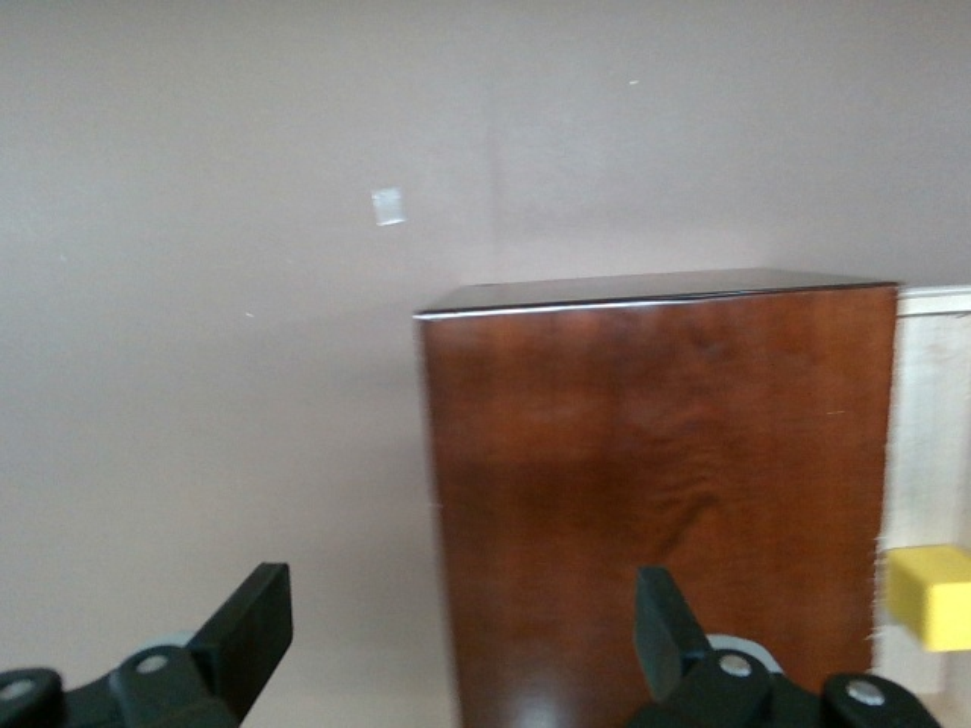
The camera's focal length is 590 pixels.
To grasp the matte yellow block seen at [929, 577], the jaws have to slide right.
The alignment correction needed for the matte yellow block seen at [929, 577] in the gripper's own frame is 30.2 centimetres right and 9.5 centimetres down.
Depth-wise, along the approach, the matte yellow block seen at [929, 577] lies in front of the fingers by 21.7 centimetres.
